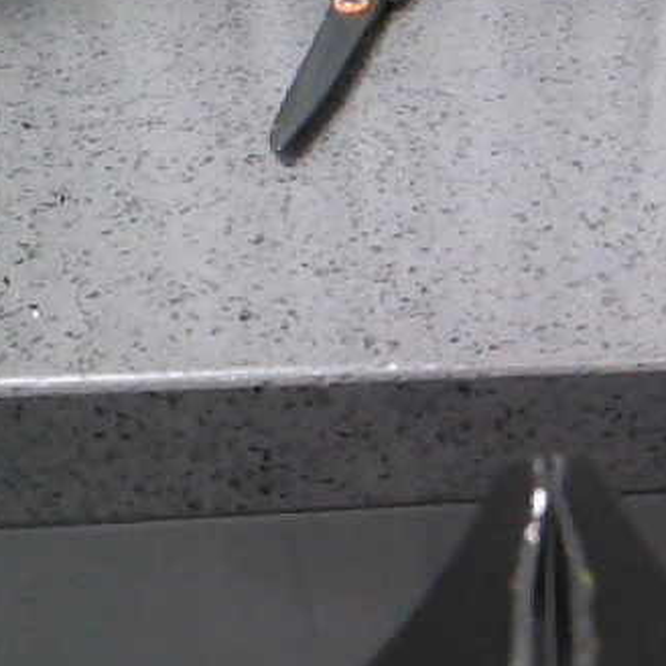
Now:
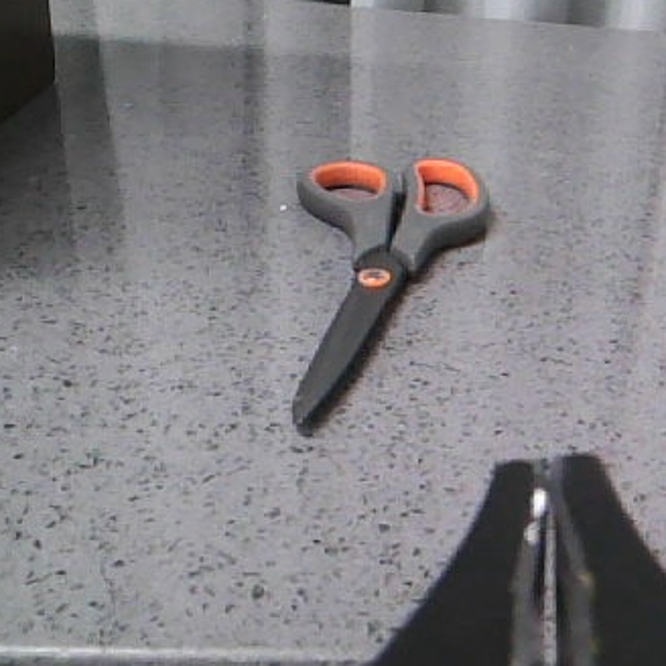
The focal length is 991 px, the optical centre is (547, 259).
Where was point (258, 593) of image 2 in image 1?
[246, 316]
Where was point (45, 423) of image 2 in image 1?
[6, 165]
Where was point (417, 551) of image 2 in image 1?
[413, 269]
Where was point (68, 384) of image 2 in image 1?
[27, 126]
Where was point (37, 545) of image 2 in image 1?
[6, 281]
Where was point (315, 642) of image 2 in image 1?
[309, 358]
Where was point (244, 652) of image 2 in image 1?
[234, 372]
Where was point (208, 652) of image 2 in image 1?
[195, 373]
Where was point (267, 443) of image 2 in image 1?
[245, 174]
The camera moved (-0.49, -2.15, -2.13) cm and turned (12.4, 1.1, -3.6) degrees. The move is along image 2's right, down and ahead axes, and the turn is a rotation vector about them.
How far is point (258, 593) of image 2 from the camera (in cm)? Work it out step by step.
Same point in image 1: (246, 316)
Lens distortion: small
Without the rotation = (246, 316) rotated by (-12.4, -1.1, 3.6) degrees = (204, 517)
Disparity in y = 517 - 593 = -76 px
Pixels from centre = 517 - 259 = 258 px
Depth = (focal length * move down - pixels from centre * move ahead) / disparity = (991 * (-2.15) - 258 * (-2.13)) / (-76) = (-2130.65 - (-549.54)) / (-76) = -1581.11 / (-76) = 20.8 cm
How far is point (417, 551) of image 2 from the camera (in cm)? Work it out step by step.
Same point in image 1: (413, 269)
Lens distortion: small
Without the rotation = (413, 269) rotated by (-12.4, -1.1, 3.6) degrees = (383, 478)
Disparity in y = 478 - 551 = -73 px
Pixels from centre = 478 - 259 = 219 px
Depth = (focal length * move down - pixels from centre * move ahead) / disparity = (991 * (-2.15) - 219 * (-2.13)) / (-73) = (-2130.65 - (-466.47)) / (-73) = -1664.18 / (-73) = 22.8 cm
